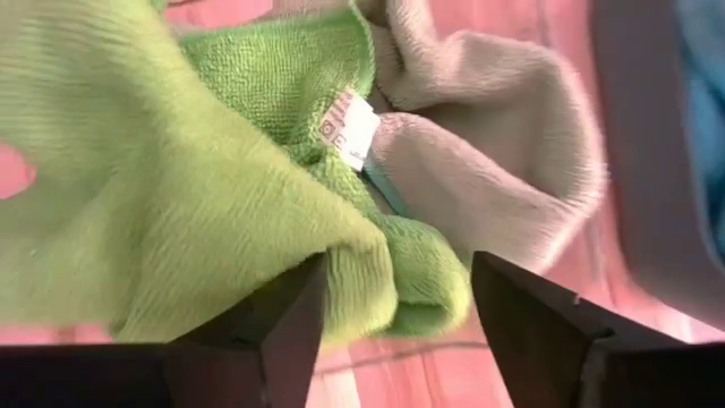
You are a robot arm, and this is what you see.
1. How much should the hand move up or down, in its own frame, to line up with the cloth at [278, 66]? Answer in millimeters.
56mm up
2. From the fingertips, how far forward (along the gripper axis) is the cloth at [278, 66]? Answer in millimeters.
51mm
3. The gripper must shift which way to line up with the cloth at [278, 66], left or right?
left
